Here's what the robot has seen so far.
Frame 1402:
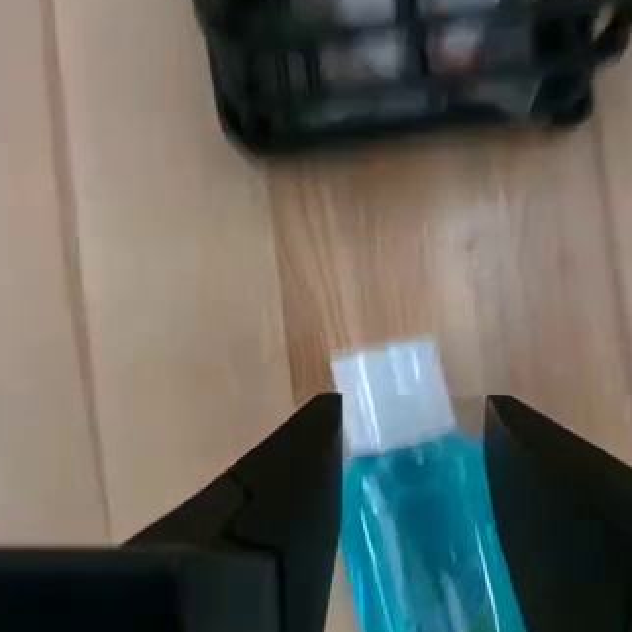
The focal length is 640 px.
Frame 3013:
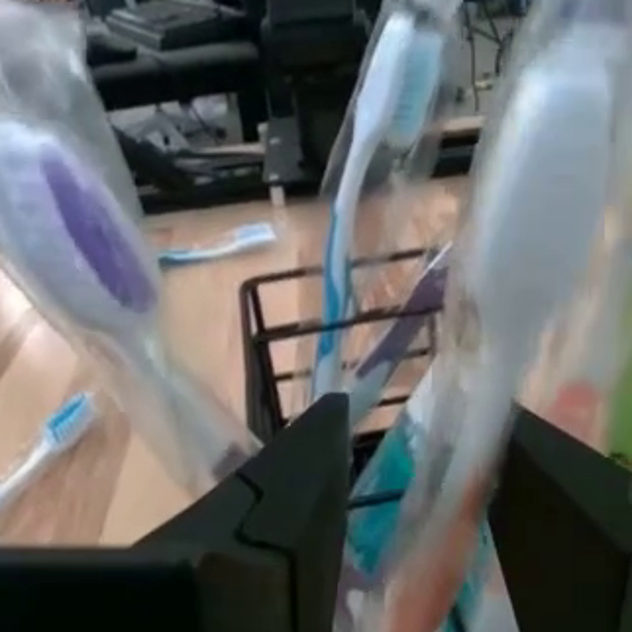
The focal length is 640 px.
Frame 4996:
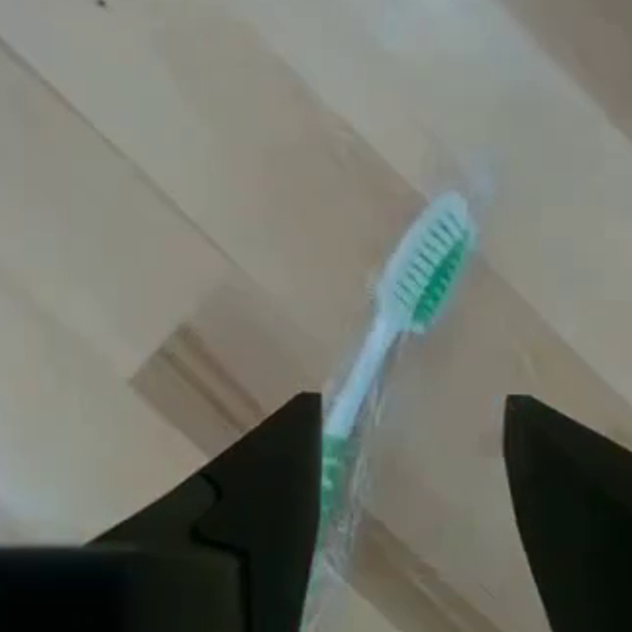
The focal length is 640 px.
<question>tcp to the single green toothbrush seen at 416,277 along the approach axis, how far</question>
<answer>5.1 cm</answer>
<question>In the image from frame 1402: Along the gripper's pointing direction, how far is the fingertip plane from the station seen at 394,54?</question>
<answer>3.8 cm</answer>
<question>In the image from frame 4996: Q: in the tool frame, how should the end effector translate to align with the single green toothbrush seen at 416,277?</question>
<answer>Right 0.5 cm / up 0.9 cm</answer>
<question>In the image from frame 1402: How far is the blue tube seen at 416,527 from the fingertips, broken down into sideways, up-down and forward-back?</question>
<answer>Right 0.3 cm / down 3.5 cm / forward 1.5 cm</answer>
